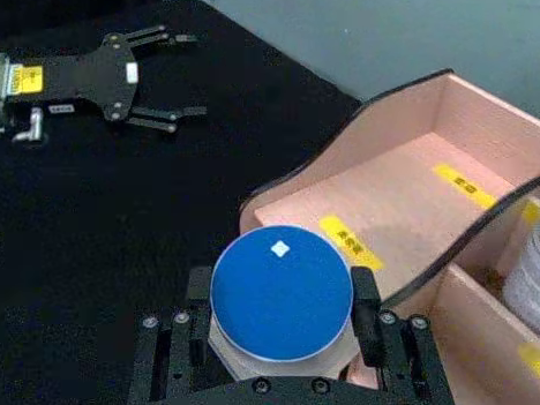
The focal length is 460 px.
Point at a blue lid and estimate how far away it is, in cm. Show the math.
Position in the image: (282, 286)
Opposite edges: (211, 294), (352, 294)
Span in the image = 352 - 211 = 141 px
Physical span: about 4.6 cm
Depth = focal length * physical span / span in the image = 460 * 4.6 / 141 = 15.0 cm
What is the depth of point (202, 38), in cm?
71.4
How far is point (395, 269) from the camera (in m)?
0.27
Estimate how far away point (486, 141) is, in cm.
33.2
